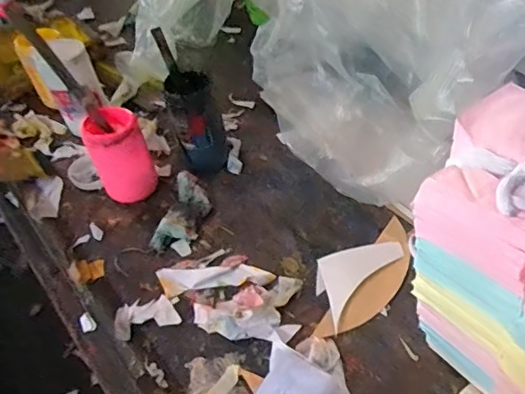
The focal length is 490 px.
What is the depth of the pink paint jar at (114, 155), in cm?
86.3
